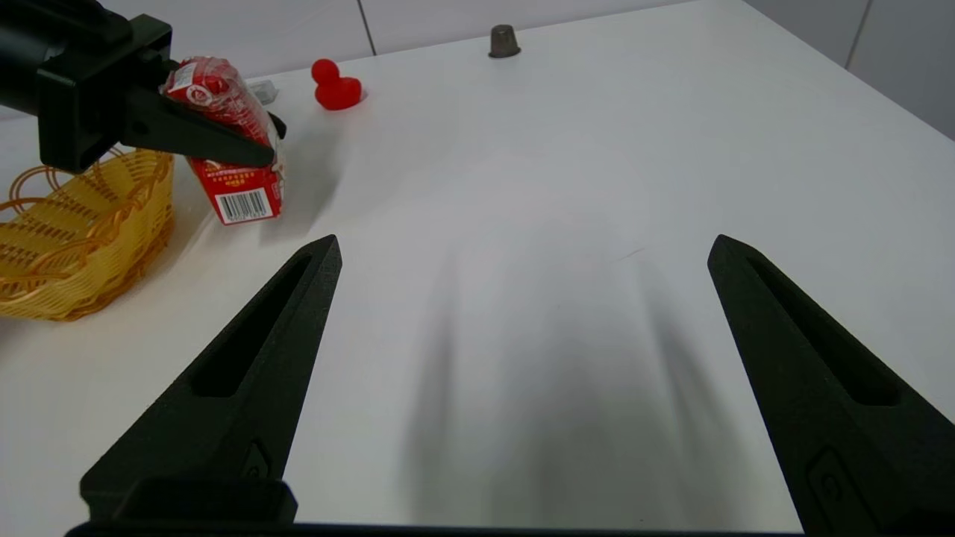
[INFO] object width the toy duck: 0.042 metres
